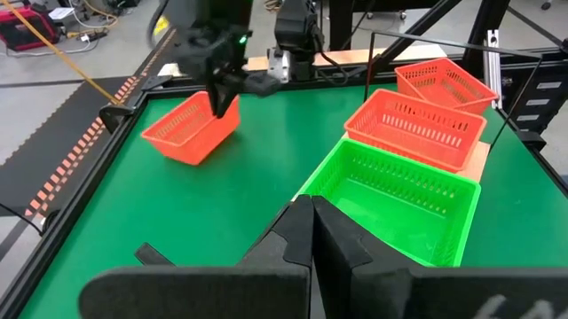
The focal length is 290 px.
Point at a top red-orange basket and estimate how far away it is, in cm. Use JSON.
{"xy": [435, 81], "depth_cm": 59.9}
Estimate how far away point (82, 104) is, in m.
2.279
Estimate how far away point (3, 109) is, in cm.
231.2
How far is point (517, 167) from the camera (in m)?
0.434
